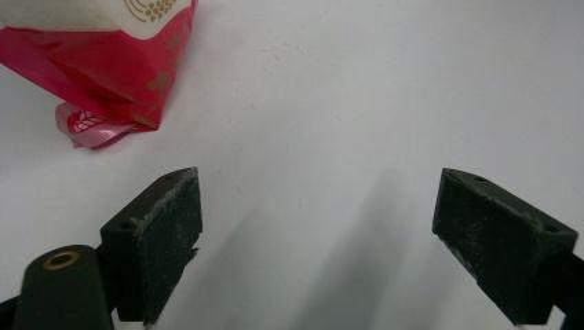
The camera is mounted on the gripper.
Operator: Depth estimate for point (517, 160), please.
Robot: About 15.4 centimeters.
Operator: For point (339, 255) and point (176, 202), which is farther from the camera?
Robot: It's point (339, 255).
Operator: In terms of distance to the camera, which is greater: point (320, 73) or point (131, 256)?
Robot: point (320, 73)
